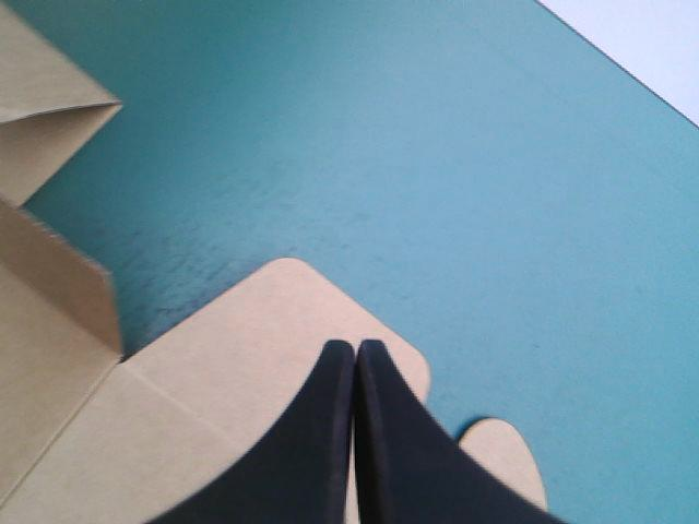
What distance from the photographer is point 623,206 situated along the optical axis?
380 mm

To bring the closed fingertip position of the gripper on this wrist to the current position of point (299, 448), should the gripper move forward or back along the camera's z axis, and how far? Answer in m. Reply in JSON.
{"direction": "back", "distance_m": 0.045}

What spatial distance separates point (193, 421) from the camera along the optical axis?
293 mm

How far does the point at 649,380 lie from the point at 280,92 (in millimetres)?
307

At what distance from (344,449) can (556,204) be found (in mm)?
327

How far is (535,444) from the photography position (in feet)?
1.10

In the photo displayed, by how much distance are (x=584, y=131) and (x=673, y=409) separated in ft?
0.65

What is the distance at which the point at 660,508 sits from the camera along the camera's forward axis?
0.35m

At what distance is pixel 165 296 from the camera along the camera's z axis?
0.984ft

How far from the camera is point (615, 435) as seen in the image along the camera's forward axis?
1.150 feet

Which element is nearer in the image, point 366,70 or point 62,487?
point 62,487

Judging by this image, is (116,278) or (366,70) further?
(366,70)

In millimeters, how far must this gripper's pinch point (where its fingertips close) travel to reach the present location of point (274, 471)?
53

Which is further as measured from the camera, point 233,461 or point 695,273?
point 695,273

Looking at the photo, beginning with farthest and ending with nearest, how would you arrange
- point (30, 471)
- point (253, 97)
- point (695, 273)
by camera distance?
1. point (695, 273)
2. point (253, 97)
3. point (30, 471)

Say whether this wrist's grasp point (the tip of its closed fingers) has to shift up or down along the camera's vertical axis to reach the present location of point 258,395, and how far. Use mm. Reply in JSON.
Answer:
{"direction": "down", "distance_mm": 57}

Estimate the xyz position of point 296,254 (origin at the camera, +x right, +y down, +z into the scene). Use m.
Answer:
(-0.031, 0.011, 0.321)

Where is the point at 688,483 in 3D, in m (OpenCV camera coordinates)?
(0.224, 0.163, 0.357)

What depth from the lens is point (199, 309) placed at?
303mm

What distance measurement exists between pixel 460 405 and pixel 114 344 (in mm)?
201

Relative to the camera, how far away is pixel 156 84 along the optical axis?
31.8cm

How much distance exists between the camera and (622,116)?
1.291 feet

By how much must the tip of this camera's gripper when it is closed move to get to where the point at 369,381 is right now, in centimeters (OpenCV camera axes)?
(0.3, -0.6, -2.5)

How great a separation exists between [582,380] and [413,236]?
145 millimetres

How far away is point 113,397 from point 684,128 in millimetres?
425

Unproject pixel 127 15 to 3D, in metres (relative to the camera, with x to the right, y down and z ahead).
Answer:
(-0.130, -0.130, 0.321)

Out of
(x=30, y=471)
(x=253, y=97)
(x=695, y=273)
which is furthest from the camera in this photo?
(x=695, y=273)
